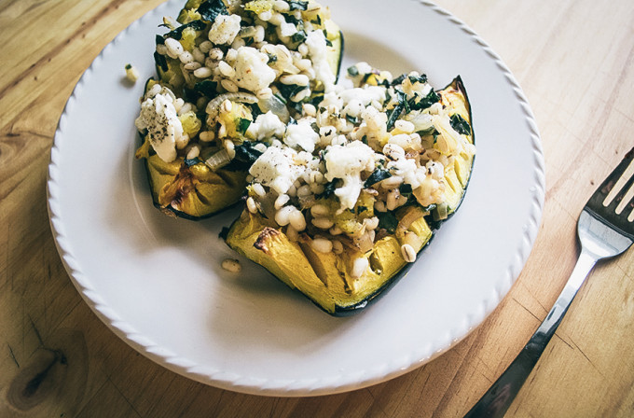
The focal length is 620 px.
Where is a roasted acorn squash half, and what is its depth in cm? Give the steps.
Position in the image: (372, 260)
Endpoints: (282, 281), (473, 160)
Size in pixels = sqrt((473 - 282)^2 + (281 - 160)^2) = 226 px
Actual size: about 11.1 cm
Distance = focal length * actual size / size in pixels = 620 * 11.1 / 226 = 30.5 cm
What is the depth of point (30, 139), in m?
0.382
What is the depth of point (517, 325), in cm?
33.1
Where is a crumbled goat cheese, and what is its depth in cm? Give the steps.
Position in the image: (160, 125)
Endpoints: (154, 95), (170, 161)
Size in pixels = sqrt((170 - 154)^2 + (161 - 95)^2) = 68 px
Actual size: about 3.5 cm
Distance = focal length * actual size / size in pixels = 620 * 3.5 / 68 = 31.9 cm
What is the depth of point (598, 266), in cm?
34.5
